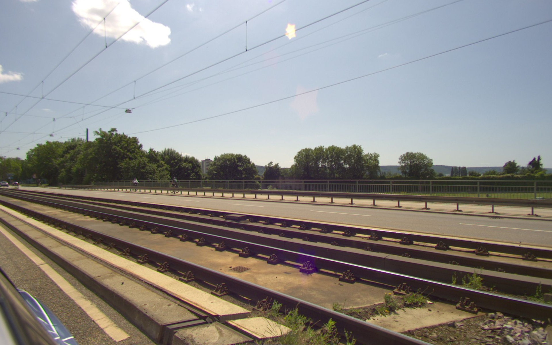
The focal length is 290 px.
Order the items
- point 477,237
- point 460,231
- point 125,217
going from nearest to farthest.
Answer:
point 477,237 → point 460,231 → point 125,217

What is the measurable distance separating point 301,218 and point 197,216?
4.24 metres

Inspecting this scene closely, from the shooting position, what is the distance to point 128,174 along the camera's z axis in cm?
5298

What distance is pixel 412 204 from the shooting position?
14.5 m

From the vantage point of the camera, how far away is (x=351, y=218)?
1189 centimetres

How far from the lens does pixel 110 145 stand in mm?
55413

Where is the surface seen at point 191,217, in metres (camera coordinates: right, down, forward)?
(-3.26, 1.84, 11.70)

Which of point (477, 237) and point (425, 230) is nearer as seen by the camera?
point (477, 237)

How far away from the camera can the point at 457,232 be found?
8.73 m

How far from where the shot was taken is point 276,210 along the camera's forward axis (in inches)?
604

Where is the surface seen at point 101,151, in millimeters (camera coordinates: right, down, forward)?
(-32624, -3654, 55111)

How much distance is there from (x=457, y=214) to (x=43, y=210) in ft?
67.5

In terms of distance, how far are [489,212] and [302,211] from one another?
9096mm

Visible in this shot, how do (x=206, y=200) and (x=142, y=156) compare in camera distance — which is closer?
(x=206, y=200)

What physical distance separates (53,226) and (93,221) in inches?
67.8

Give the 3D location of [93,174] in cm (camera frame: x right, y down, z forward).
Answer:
(-4195, 67, 6763)

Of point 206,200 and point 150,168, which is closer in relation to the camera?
point 206,200

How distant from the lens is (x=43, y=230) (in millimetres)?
7805

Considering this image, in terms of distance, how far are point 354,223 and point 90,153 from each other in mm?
61955

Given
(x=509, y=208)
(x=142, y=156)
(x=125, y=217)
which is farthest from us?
(x=142, y=156)

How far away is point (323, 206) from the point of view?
702 inches

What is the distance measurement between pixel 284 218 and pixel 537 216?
1036 cm

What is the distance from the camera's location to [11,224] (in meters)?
9.02
